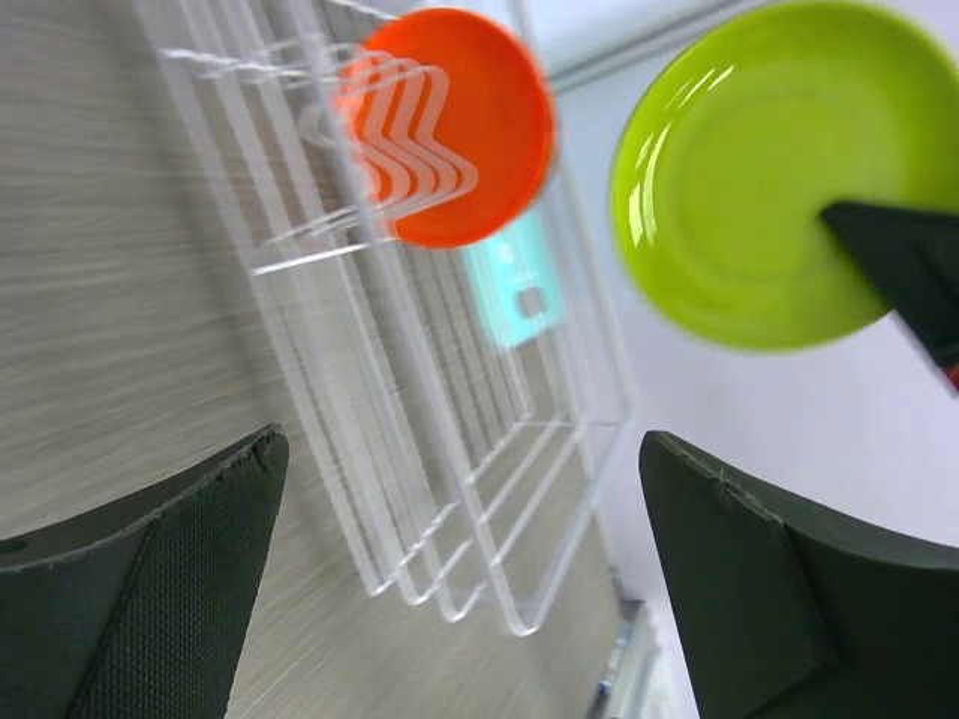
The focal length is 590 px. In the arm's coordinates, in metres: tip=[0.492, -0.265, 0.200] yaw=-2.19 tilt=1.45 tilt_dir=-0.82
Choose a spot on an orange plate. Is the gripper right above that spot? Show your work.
Orange plate: at (498, 119)
Spot straight below the gripper: (86, 513)
Offset right in the picture ≈ 0.118 m
Offset up in the picture ≈ 0.261 m
Picture right, in the arm's axes = (cos(yaw), sin(yaw)) = (cos(-2.19), sin(-2.19)) = (-0.580, -0.814)
Picture up, in the arm's axes = (-sin(yaw), cos(yaw)) = (0.814, -0.580)
Move = offset right × picture right + offset up × picture up = 0.118 × (-0.580, -0.814) + 0.261 × (0.814, -0.580) = (0.144, -0.247) m
New position = tip + move = (0.492, -0.265) + (0.144, -0.247) = (0.636, -0.512) m
Distance to move = √(0.144² + (-0.247)²) = 0.286 m
Lined up (within 0.02 m)? 0.286 ≥ 0.02, so no
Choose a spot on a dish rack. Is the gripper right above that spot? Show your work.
Dish rack: at (474, 520)
Spot straight below the gripper: (86, 513)
Offset right in the picture ≈ 0.113 m
Offset up in the picture ≈ 0.005 m
Picture right, in the arm's axes = (cos(yaw), sin(yaw)) = (cos(-2.19), sin(-2.19)) = (-0.580, -0.814)
Picture up, in the arm's axes = (-sin(yaw), cos(yaw)) = (0.814, -0.580)
Move = offset right × picture right + offset up × picture up = 0.113 × (-0.580, -0.814) + 0.005 × (0.814, -0.580) = (-0.061, -0.095) m
New position = tip + move = (0.492, -0.265) + (-0.061, -0.095) = (0.431, -0.360) m
Distance to move = √((-0.061)² + (-0.095)²) = 0.113 m
Lined up (within 0.02 m)? 0.113 ≥ 0.02, so no
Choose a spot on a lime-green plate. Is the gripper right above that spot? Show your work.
Lime-green plate: at (803, 105)
Spot straight below the gripper: (86, 513)
Offset right in the picture ≈ 0.103 m
Offset up in the picture ≈ 0.162 m
Picture right, in the arm's axes = (cos(yaw), sin(yaw)) = (cos(-2.19), sin(-2.19)) = (-0.580, -0.814)
Picture up, in the arm's axes = (-sin(yaw), cos(yaw)) = (0.814, -0.580)
Move = offset right × picture right + offset up × picture up = 0.103 × (-0.580, -0.814) + 0.162 × (0.814, -0.580) = (0.072, -0.178) m
New position = tip + move = (0.492, -0.265) + (0.072, -0.178) = (0.564, -0.443) m
Distance to move = √(0.072² + (-0.178)²) = 0.192 m
Lined up (within 0.02 m)? 0.192 ≥ 0.02, so no
